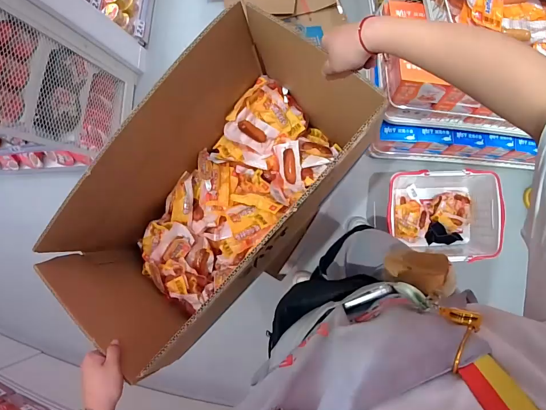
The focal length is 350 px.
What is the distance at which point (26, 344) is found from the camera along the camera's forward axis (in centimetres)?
169.7

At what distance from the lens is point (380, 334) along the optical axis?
11.09 inches

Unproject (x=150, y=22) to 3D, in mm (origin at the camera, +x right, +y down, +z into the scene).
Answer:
(-595, -929, 1531)

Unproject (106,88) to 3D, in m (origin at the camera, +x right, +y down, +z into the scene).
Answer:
(-0.712, -0.512, 1.347)

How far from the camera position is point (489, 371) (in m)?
0.185

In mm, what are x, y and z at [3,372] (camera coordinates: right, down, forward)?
(-1375, 899, 1283)

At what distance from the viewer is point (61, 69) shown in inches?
40.99

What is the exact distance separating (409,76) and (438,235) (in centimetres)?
79.5

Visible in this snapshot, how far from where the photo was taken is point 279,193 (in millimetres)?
739

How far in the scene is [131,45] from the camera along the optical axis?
1436mm

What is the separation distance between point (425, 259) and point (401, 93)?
18.33 inches

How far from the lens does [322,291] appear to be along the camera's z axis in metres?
0.584

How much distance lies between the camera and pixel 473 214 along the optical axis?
1280mm

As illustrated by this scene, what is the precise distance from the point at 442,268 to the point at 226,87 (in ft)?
1.624

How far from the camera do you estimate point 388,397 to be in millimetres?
212
